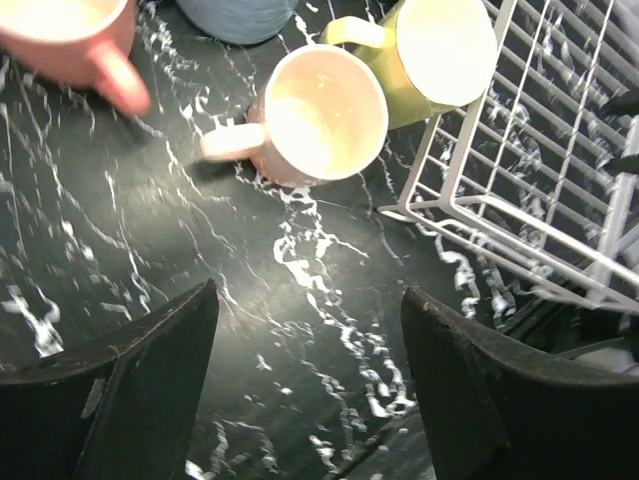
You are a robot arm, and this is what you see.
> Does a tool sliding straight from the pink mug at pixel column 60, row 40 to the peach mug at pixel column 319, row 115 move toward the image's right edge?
yes
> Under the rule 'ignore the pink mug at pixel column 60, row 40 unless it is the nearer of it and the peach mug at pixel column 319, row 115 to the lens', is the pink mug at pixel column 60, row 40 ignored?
no
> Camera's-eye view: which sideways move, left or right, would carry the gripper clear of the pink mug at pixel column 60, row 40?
right
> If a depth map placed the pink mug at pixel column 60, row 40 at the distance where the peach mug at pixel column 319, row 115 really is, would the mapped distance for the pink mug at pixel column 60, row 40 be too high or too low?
too high
